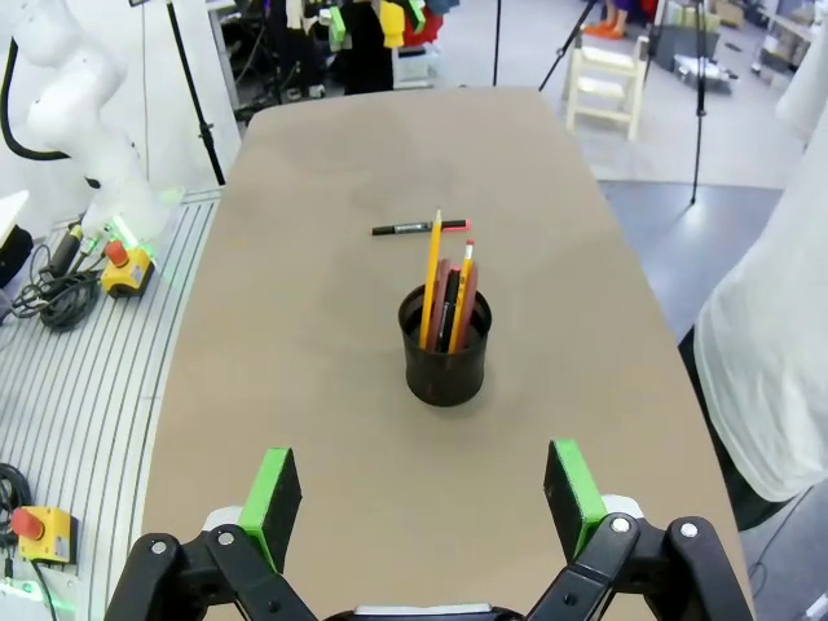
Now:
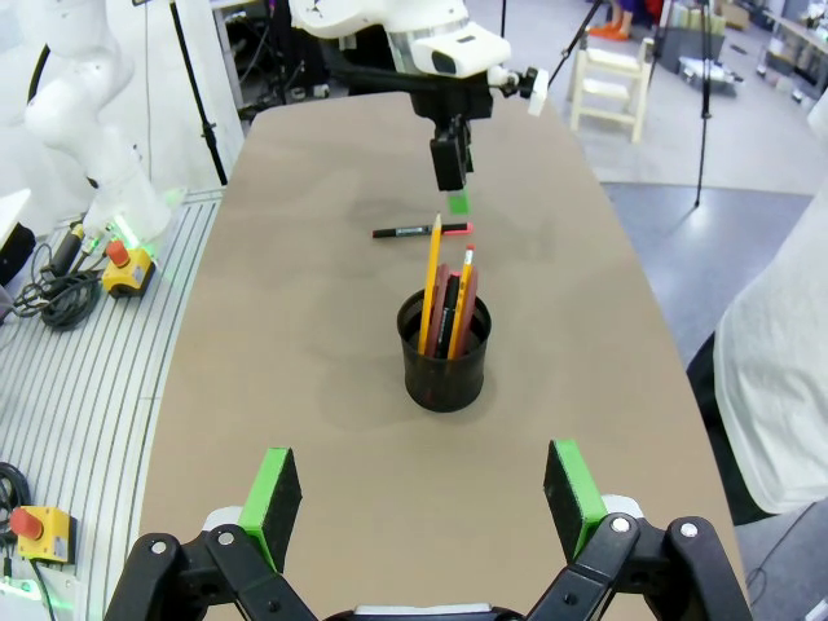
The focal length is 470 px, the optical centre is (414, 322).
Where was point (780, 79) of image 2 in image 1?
[775, 76]
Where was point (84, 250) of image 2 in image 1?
[83, 250]
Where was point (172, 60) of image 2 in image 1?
[169, 60]
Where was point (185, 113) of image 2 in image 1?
[182, 113]
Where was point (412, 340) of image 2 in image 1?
[413, 335]
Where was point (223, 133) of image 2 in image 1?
[220, 134]
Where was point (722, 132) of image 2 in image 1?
[717, 129]
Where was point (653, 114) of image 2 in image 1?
[649, 112]
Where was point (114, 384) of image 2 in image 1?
[114, 384]
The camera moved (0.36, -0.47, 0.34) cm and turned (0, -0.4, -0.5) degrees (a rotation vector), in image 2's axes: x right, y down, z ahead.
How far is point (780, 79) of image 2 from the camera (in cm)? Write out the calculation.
Same point in image 1: (775, 76)
Lens distortion: too large to triangulate
Depth ≈ 343.1 cm
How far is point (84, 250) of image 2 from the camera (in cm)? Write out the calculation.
Same point in image 1: (83, 250)
Lens distortion: too large to triangulate
Depth ≈ 76.8 cm
